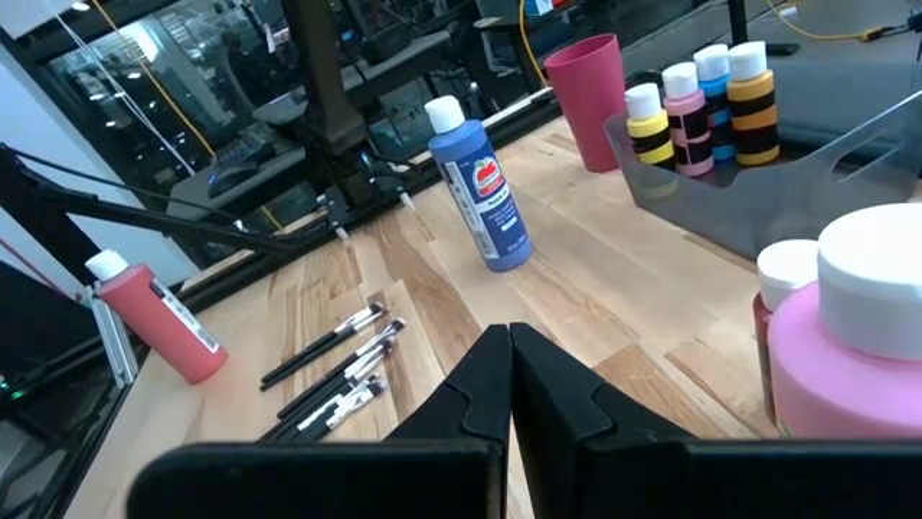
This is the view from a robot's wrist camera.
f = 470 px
[INFO] farther from viewpoint the grey tray at column 751, row 208 vs the red cup at column 584, row 65: red cup
[INFO] longest side of the pink bottle at column 133, row 290 (centimetres): 16.5
[INFO] breadth of the pink bottle at column 133, row 290 (centimetres): 5.2
